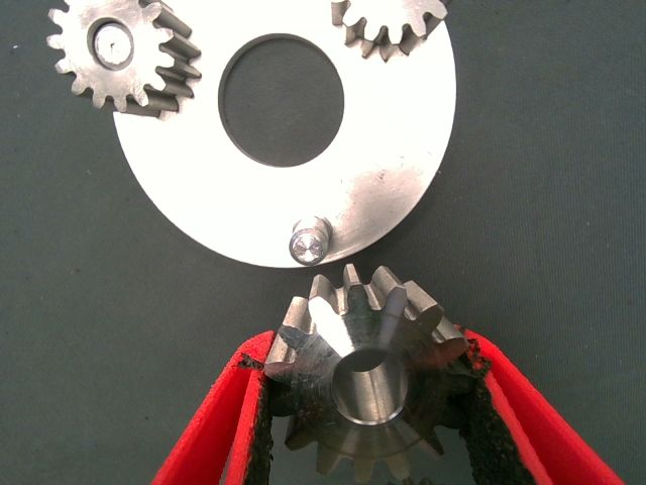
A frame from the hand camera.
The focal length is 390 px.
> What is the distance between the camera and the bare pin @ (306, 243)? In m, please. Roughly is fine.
Close to 0.15 m.
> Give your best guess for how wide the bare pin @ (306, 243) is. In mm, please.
Probably around 14 mm.
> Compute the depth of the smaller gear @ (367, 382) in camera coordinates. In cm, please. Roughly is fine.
Depth: 8 cm.
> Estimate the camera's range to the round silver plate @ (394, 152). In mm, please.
Around 160 mm.
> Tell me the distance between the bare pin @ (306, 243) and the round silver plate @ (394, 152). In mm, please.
Close to 53 mm.
